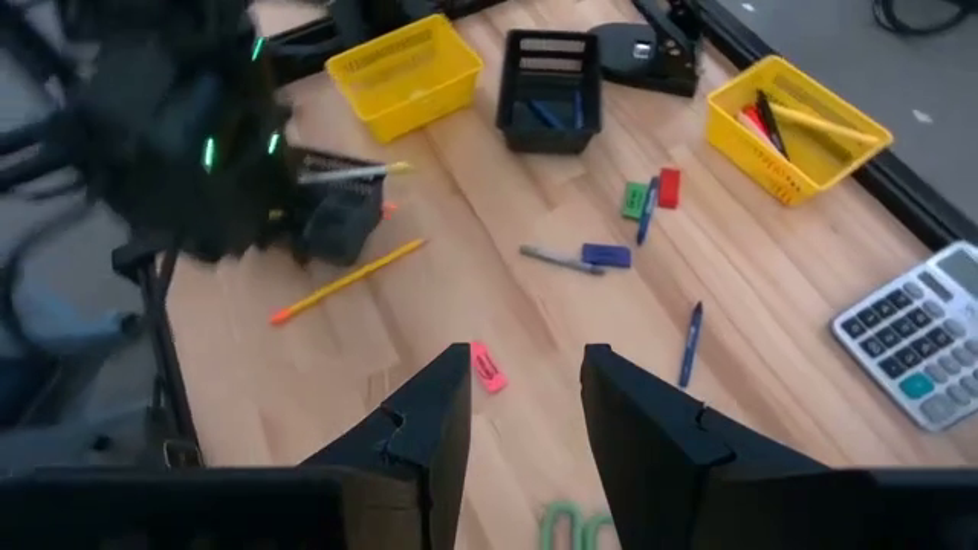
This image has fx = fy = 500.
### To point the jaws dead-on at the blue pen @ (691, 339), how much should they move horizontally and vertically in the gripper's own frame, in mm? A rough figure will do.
right by 184 mm / down by 163 mm

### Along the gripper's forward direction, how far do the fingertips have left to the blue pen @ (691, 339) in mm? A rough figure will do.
~322 mm

